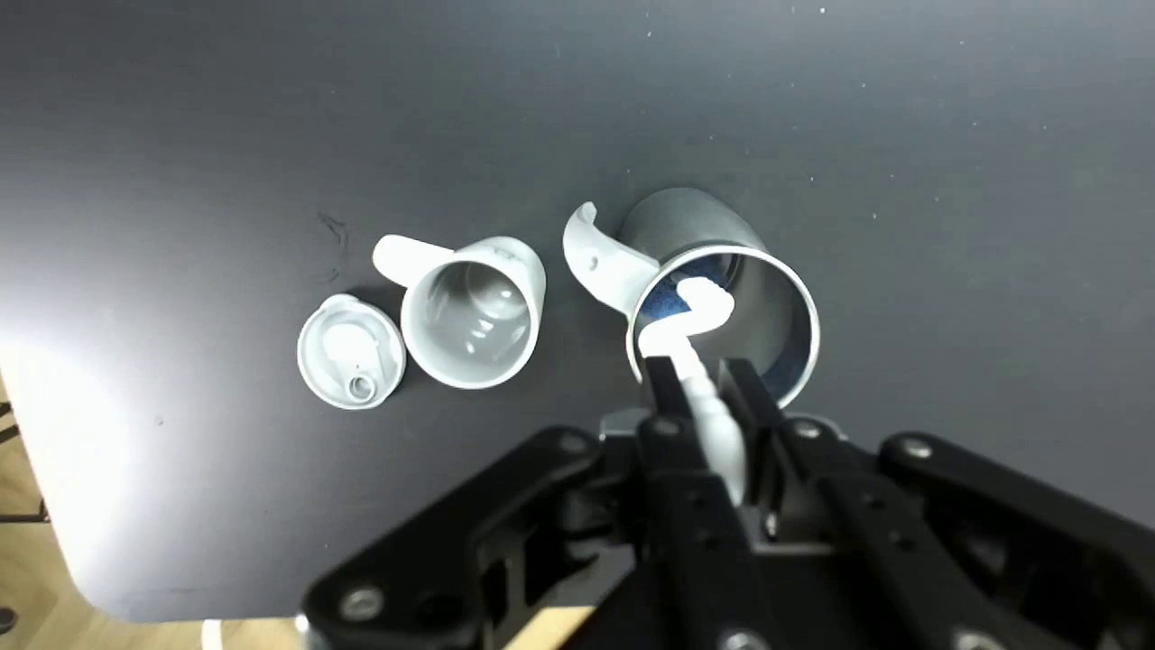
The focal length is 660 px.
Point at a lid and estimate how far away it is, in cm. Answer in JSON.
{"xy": [353, 353], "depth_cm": 54.1}
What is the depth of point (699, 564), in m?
0.083
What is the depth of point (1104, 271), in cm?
50.8
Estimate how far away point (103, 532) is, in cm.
61.7
